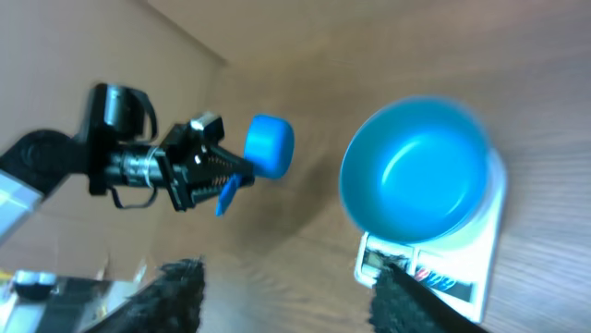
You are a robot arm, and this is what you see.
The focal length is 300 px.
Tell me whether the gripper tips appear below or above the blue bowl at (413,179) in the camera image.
Below.
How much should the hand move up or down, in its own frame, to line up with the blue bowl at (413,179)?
Down by 105 millimetres.
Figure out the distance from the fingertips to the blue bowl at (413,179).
327 millimetres.
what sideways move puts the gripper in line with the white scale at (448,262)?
Right by 176 millimetres.
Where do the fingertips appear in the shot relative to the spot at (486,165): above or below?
Below.
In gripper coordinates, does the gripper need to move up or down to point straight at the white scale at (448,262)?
Down.
